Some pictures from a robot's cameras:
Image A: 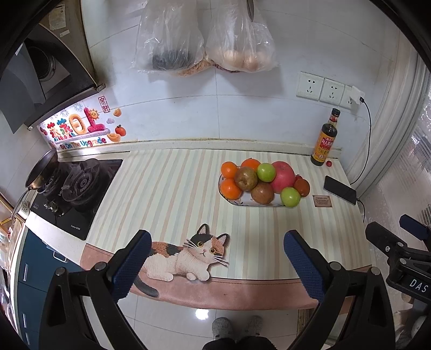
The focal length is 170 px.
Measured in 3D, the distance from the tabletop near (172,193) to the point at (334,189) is 577 mm.
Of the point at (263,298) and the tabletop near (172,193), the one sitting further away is the tabletop near (172,193).
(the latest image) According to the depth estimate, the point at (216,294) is 339 mm from the camera.
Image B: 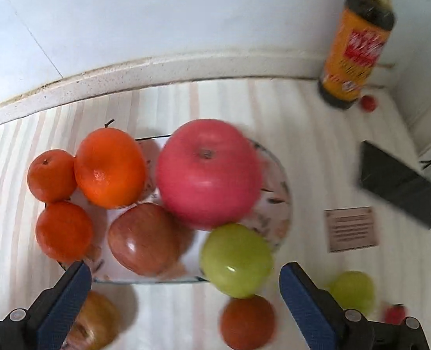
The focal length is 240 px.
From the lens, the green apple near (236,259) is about 166 mm away.
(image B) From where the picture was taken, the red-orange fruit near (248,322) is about 170 mm away.
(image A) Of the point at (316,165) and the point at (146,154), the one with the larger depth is the point at (146,154).
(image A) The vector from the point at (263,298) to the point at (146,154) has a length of 680 mm.
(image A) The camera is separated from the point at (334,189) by 498 mm.
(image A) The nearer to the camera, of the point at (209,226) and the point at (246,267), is the point at (246,267).
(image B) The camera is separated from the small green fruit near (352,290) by 182 mm.
